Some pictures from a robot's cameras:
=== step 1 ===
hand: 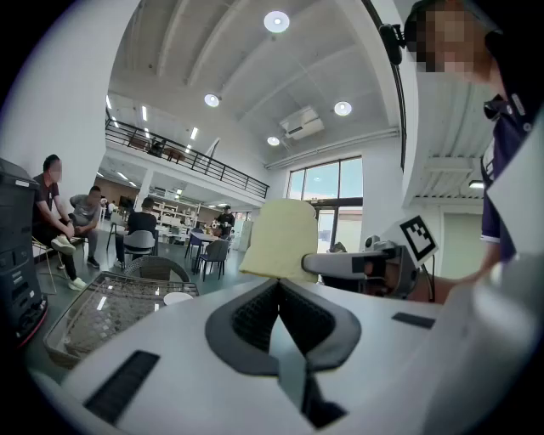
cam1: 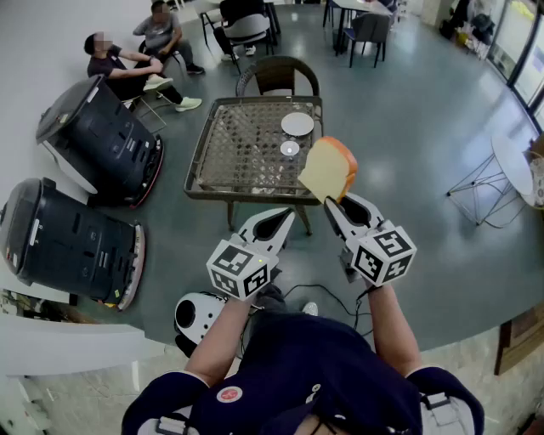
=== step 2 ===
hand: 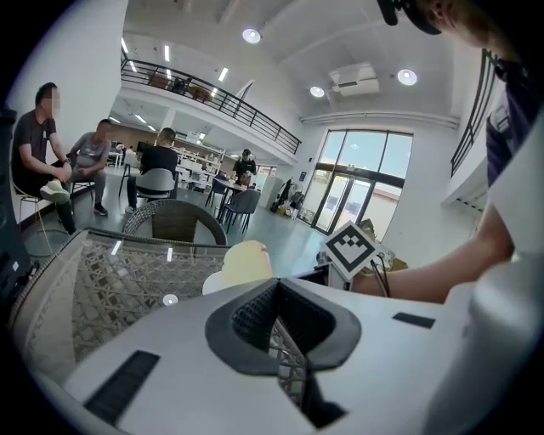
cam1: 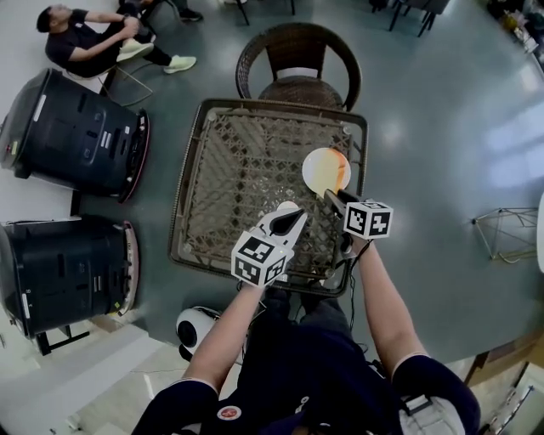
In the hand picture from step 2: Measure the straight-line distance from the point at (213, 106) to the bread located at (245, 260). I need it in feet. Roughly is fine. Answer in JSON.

{"result_ft": 17}

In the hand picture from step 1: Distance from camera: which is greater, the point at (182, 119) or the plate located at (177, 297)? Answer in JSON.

{"result": "point at (182, 119)"}

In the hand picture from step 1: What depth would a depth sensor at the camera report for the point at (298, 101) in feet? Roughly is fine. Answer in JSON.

{"result_ft": 12}

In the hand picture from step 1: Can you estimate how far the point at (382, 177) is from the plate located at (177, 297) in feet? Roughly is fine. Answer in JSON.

{"result_ft": 16}

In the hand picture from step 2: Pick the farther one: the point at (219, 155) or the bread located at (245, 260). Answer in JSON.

{"result": "point at (219, 155)"}

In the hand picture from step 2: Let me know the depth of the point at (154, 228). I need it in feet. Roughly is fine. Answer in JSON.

{"result_ft": 2}

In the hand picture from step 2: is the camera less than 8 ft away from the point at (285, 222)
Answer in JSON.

{"result": false}

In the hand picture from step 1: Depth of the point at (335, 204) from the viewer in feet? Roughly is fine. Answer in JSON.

{"result_ft": 14}

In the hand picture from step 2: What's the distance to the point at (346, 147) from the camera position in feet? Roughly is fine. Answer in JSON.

{"result_ft": 14}

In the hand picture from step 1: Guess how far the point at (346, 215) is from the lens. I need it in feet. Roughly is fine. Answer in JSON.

{"result_ft": 13}

